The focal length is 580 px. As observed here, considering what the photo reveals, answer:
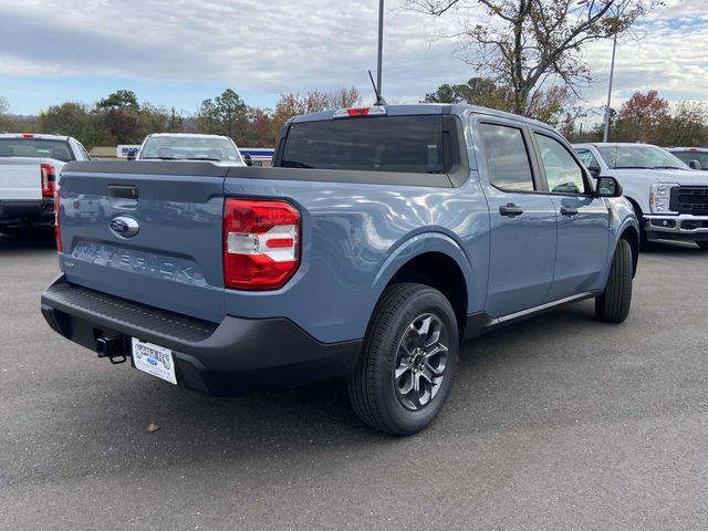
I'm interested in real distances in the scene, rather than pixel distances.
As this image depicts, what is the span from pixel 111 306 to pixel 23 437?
2.83ft

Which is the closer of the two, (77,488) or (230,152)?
(77,488)

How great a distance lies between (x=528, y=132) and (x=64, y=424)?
3600 millimetres

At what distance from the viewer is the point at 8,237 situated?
11.1 m

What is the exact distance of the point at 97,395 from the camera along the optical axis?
367 cm

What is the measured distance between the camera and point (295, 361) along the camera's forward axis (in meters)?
2.59

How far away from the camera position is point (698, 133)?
4153 cm

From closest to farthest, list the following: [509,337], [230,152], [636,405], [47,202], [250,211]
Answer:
[250,211] → [636,405] → [509,337] → [47,202] → [230,152]

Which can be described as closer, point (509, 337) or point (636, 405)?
point (636, 405)

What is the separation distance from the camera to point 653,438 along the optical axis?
3.20 meters

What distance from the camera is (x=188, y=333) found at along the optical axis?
260 centimetres

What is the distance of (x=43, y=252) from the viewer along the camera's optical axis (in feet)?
30.5

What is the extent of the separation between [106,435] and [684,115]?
47344mm

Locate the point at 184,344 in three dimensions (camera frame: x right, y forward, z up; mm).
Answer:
(-734, 2516, -342)

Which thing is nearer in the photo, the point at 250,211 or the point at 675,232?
the point at 250,211

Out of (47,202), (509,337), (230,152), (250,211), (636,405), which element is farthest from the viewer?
(230,152)

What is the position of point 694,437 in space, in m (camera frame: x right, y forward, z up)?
(1.88, 3.22, -0.95)

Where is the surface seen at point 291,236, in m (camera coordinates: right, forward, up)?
(-0.27, 2.47, 0.12)

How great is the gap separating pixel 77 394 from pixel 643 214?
30.9 ft

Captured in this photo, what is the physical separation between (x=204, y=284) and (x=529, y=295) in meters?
2.45

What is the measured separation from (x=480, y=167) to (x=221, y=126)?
62.0 meters

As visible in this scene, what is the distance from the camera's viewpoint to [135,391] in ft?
12.3

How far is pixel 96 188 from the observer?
3.07m
